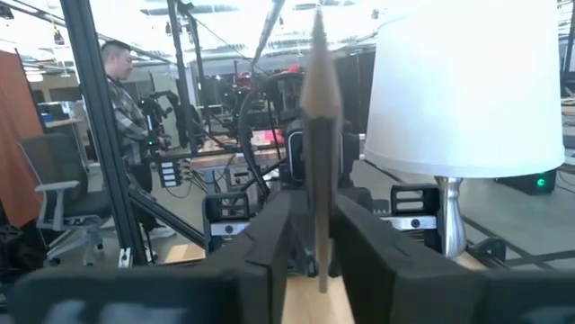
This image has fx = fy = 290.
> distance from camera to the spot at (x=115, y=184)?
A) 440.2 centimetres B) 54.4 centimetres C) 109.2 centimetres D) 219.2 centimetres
B)
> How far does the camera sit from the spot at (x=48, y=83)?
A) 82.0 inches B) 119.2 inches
B)
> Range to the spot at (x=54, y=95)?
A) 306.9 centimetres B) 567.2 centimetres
A)
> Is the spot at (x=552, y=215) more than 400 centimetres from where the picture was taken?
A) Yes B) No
B)
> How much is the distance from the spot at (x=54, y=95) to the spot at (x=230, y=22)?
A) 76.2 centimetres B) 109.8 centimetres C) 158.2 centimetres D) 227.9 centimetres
D)
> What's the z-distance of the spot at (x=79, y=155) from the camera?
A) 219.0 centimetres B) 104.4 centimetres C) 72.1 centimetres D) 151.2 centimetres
A)
